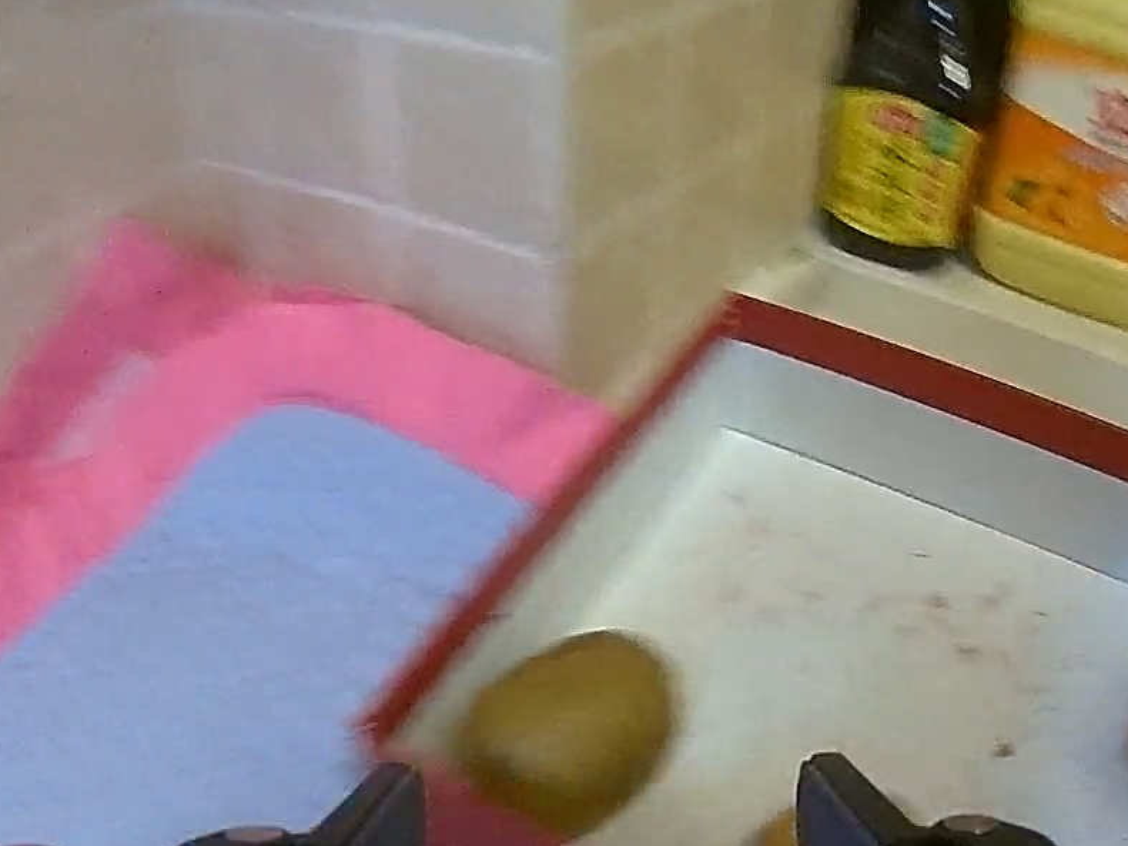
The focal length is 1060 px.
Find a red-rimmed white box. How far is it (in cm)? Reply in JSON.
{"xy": [964, 414], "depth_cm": 37.0}
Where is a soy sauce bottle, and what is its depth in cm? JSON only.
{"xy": [914, 57], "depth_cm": 49.9}
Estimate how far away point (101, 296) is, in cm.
41.2
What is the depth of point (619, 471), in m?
0.361
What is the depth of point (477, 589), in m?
0.303
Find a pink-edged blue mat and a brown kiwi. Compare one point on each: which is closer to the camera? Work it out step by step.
Pink-edged blue mat: pixel (109, 614), depth: about 36.6 cm
Brown kiwi: pixel (568, 731), depth: about 28.8 cm
Depths: 28.8 < 36.6
Closer: brown kiwi
